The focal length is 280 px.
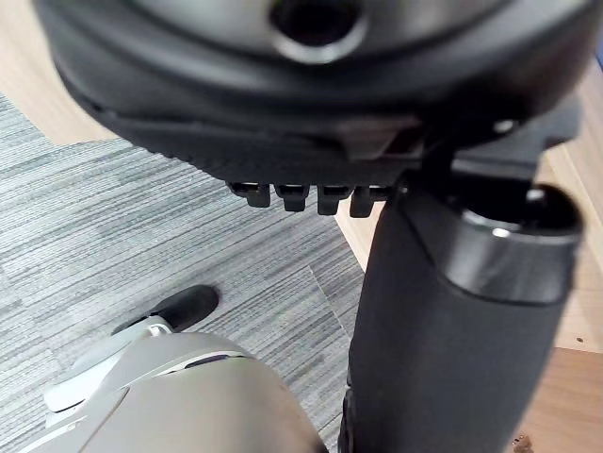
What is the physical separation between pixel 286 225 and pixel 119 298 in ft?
1.144

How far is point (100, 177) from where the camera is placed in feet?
1.720

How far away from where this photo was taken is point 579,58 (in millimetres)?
37

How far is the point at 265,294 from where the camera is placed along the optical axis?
60.0cm

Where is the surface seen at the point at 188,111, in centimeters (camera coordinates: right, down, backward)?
(-2.0, -2.1, -4.6)

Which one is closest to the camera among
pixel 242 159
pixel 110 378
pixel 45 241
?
pixel 242 159

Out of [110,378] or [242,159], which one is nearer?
[242,159]

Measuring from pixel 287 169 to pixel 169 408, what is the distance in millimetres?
96

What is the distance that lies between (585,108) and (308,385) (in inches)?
24.53

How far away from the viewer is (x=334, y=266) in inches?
25.83

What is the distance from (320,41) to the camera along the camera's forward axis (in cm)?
3.8

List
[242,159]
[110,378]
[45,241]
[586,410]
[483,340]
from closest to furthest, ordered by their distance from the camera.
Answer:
[483,340]
[242,159]
[110,378]
[586,410]
[45,241]

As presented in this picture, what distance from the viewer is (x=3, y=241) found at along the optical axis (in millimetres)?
468

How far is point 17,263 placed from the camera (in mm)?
471

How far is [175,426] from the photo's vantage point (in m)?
0.093

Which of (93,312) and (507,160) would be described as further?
(93,312)

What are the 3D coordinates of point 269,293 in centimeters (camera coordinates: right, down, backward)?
(-9.3, 11.2, -60.3)

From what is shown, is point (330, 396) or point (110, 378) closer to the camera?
point (110, 378)

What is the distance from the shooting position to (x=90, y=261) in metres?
0.507

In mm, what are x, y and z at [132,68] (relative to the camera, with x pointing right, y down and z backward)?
(-27, -26, -41)

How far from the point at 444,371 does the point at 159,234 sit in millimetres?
595

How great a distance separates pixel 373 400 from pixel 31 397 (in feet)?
2.195

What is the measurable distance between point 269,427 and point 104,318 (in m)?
0.552
